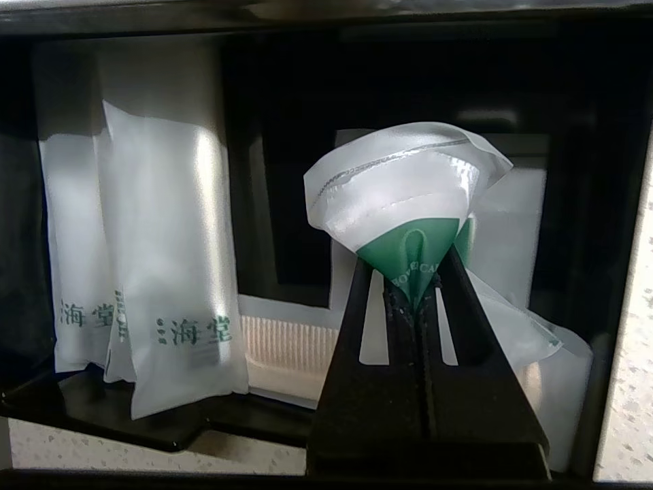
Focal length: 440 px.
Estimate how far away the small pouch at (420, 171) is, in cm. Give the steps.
Actual size ≈ 4.3 cm
Opposite edges: (355, 253), (457, 127)
Size in the image = √((457 − 355)² + (253 − 127)²) = 162 px
Depth = focal length × actual size ÷ size in the image = 440 × 4.3 ÷ 162 = 11.7 cm
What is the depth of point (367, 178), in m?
0.115
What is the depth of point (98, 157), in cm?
15.4
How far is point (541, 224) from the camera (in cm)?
13.4
